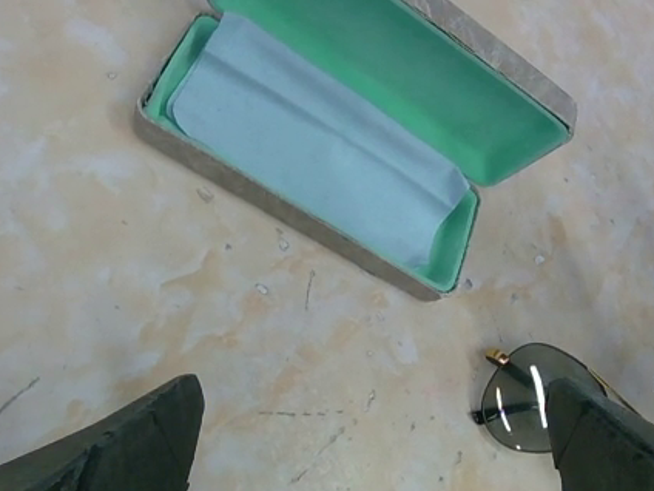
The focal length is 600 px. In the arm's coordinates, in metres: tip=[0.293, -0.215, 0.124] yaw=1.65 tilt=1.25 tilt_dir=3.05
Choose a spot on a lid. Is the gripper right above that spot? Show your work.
Lid: at (343, 5)
Where the gripper would land: (254, 444)
Offset right in the picture ≈ 0.005 m
Offset up in the picture ≈ 0.163 m
Picture right, in the arm's axes = (cos(yaw), sin(yaw)) = (cos(1.65), sin(1.65)) = (-0.079, 0.997)
Picture up, in the arm's axes = (-sin(yaw), cos(yaw)) = (-0.997, -0.079)
Move = offset right · picture right + offset up · picture up = 0.005 · (-0.079, 0.997) + 0.163 · (-0.997, -0.079) = (-0.163, -0.008) m
New position = tip + move = (0.293, -0.215) + (-0.163, -0.008) = (0.130, -0.223) m
Distance to move = √((-0.163)² + (-0.008)²) = 0.163 m
Lined up (within 0.02 m)? 0.163 ≥ 0.02, so no
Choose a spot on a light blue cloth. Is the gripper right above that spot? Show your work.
Light blue cloth: at (255, 102)
Where the gripper would land: (254, 444)
Offset right in the picture ≈ -0.014 m
Offset up in the picture ≈ 0.149 m
Picture right, in the arm's axes = (cos(yaw), sin(yaw)) = (cos(1.65), sin(1.65)) = (-0.079, 0.997)
Picture up, in the arm's axes = (-sin(yaw), cos(yaw)) = (-0.997, -0.079)
Move = offset right · picture right + offset up · picture up = -0.014 · (-0.079, 0.997) + 0.149 · (-0.997, -0.079) = (-0.147, -0.026) m
New position = tip + move = (0.293, -0.215) + (-0.147, -0.026) = (0.146, -0.241) m
Distance to move = √((-0.147)² + (-0.026)²) = 0.149 m
Lined up (within 0.02 m)? 0.149 ≥ 0.02, so no
